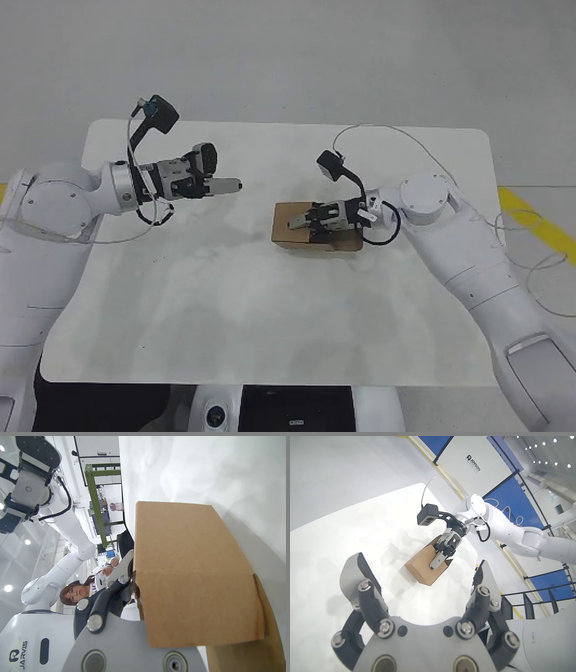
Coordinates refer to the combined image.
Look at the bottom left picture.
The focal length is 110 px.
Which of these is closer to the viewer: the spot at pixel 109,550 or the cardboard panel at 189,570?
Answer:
The cardboard panel at 189,570, by the look of it.
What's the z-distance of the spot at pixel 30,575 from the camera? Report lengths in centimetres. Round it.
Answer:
Estimated at 379 centimetres.
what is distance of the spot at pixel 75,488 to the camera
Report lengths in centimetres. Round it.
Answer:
533 centimetres from the camera.
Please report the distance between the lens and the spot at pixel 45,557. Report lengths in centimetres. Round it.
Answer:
Somewhere near 463 centimetres.
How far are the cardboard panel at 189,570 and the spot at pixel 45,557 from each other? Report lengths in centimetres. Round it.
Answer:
Around 634 centimetres, point to point.
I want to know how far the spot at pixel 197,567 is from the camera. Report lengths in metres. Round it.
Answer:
The spot at pixel 197,567 sits about 0.07 metres away.
